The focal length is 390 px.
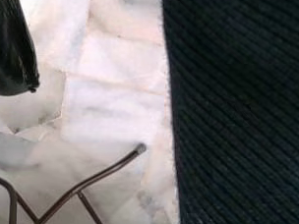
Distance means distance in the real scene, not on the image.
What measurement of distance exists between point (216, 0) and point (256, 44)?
0.010m

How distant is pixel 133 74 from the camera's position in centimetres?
96.1

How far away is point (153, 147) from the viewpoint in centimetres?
108.6

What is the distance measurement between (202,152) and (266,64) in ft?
0.062

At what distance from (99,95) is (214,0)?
949mm

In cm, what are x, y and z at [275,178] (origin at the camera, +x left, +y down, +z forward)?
(-2.2, 1.1, 6.7)

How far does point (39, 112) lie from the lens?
1.068m

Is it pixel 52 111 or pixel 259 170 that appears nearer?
pixel 259 170

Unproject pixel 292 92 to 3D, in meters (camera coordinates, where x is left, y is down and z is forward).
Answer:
(-0.024, -0.003, 0.068)

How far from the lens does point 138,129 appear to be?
1055 millimetres

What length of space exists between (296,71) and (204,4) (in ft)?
0.065

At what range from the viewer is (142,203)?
4.080 ft

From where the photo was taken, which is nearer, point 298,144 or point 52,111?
point 298,144

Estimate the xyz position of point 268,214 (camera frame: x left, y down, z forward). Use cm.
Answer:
(-2.0, 1.8, 6.7)

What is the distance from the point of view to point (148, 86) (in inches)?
38.36

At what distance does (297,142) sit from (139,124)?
0.978 meters

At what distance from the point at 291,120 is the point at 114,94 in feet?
3.091

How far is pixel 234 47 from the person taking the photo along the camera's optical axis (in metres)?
0.069

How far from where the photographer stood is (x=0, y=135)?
1.147 meters

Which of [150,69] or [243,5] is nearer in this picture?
[243,5]

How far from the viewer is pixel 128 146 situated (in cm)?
109.6
